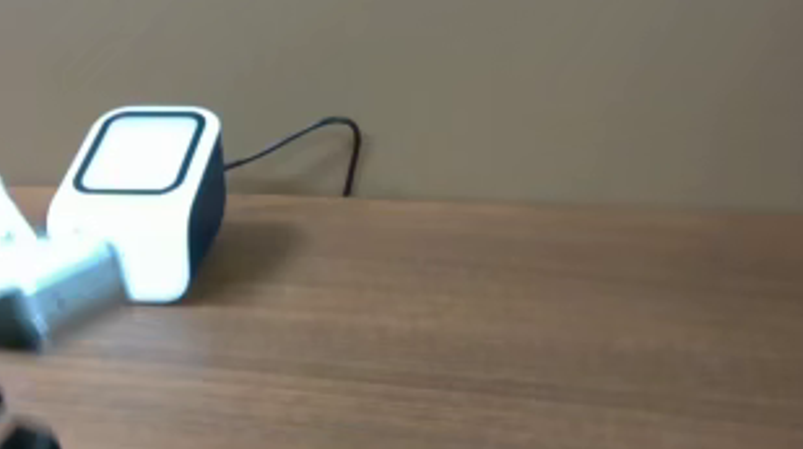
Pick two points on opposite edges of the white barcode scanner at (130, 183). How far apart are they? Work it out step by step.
Actual size ≈ 9.9 cm
Edge pixels: (78, 155), (217, 231)
Apparent size = √((217 - 78)² + (231 - 155)²) = 158 px
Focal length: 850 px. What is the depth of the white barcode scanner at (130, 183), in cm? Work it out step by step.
Distance from the camera = focal length · actual size / apparent size = 850 · 9.9 / 158 = 53.3 cm
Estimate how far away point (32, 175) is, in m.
0.70
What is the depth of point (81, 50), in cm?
63.8
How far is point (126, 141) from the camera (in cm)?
54.2
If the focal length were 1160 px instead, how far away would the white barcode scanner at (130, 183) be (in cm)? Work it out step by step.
Distance from the camera = focal length · actual size / apparent size = 1160 · 9.9 / 158 = 72.7 cm
